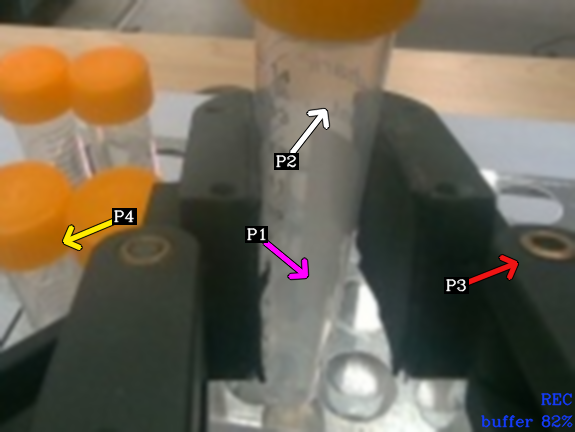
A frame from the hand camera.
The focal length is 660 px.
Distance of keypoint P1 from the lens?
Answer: 3.8 inches
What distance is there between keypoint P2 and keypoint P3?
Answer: 1.0 inches
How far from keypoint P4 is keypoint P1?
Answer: 2.2 inches
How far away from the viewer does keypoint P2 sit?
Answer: 2.8 inches
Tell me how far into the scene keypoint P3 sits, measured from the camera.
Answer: 2.9 inches
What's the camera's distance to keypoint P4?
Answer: 5.0 inches
